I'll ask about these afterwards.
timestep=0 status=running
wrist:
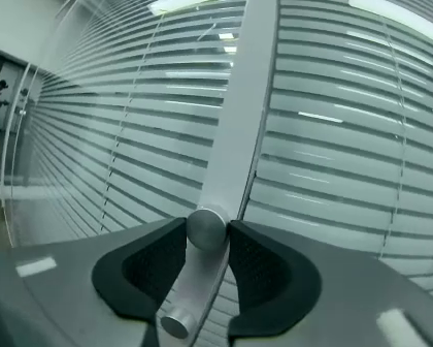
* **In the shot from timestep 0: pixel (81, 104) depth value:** 24.6 centimetres.
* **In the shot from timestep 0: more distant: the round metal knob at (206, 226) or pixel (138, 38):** Pixel (138, 38).
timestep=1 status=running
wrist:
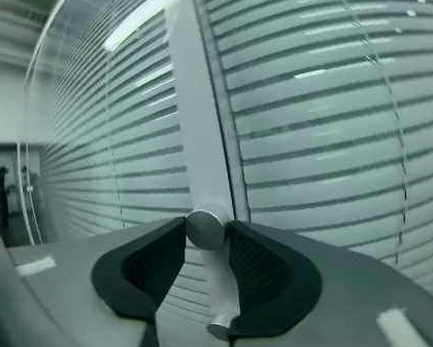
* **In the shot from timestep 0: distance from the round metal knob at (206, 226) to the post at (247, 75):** 13.0 centimetres.
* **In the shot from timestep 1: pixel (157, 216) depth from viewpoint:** 19.2 centimetres.
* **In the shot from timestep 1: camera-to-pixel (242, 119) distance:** 12.8 centimetres.
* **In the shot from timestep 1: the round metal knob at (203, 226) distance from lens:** 11.1 centimetres.
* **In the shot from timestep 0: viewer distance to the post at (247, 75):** 11.8 centimetres.
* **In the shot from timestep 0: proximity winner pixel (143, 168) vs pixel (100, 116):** Pixel (143, 168).
